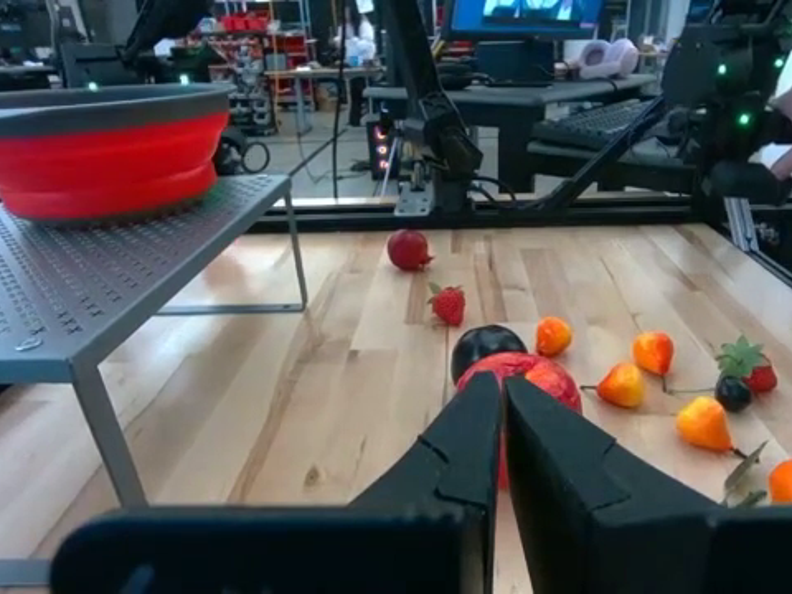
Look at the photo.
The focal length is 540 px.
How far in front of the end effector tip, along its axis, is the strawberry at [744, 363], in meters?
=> 0.292 meters
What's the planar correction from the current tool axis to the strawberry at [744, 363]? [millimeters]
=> right 228 millimeters and down 138 millimeters
